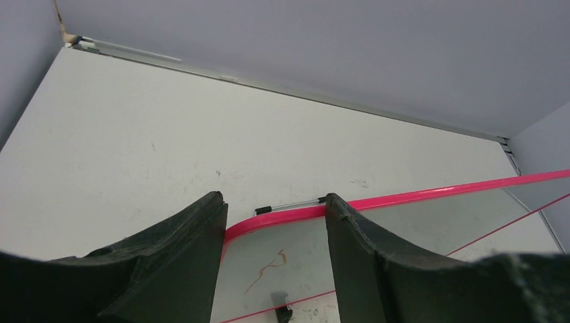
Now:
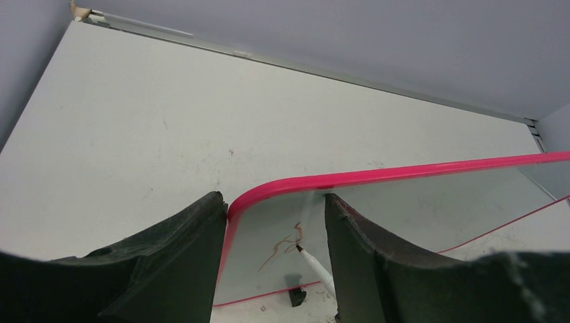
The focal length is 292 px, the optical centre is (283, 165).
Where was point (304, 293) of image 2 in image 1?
[290, 312]
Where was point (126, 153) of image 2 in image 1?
[114, 175]
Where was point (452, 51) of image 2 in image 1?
[427, 75]
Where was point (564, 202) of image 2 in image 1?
[537, 213]
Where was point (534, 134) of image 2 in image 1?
[507, 152]
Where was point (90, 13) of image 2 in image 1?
[80, 40]
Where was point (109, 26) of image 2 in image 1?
[99, 52]
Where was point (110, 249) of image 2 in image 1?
on the gripper
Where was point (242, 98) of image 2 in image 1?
[229, 120]
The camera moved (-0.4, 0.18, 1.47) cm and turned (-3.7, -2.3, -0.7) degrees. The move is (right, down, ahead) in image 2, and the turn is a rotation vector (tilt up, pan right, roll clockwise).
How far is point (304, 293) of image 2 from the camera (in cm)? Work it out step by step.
Match in image 1: (290, 312)
Lens distortion: small
Corrected for the turn = (290, 312) rotated by (3.7, 2.3, 0.7) degrees = (300, 289)
Parallax in x = 300 - 304 = -4 px, too small to triangulate
Depth: about 39.6 cm
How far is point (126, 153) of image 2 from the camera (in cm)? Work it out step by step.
Match in image 1: (114, 175)
Lens distortion: small
Corrected for the turn = (114, 175) rotated by (3.7, 2.3, 0.7) degrees = (129, 154)
Parallax in x = 129 - 126 = 3 px, too small to triangulate
Depth: about 43.1 cm
